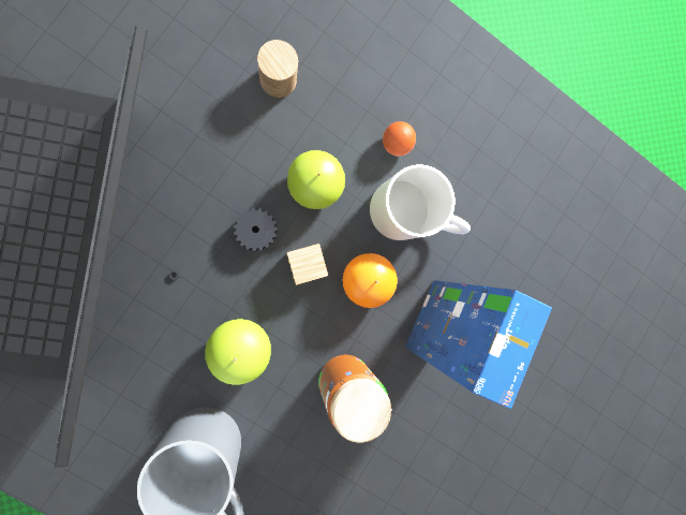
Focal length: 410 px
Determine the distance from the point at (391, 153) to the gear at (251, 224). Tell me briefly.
approx 187 mm
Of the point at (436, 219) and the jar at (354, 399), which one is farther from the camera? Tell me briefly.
the point at (436, 219)
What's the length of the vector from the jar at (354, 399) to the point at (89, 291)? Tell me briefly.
Close to 241 mm.
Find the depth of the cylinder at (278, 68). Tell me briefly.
The depth is 446 mm.
